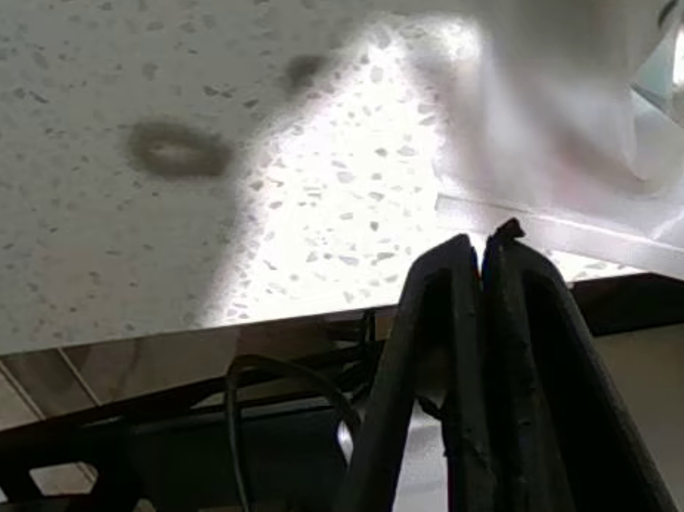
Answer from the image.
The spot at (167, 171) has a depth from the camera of 242 mm.
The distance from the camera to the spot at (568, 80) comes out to 186 mm.
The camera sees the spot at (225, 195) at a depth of 245 mm.
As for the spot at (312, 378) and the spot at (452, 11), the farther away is the spot at (312, 378).
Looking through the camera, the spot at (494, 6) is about 189 mm away.
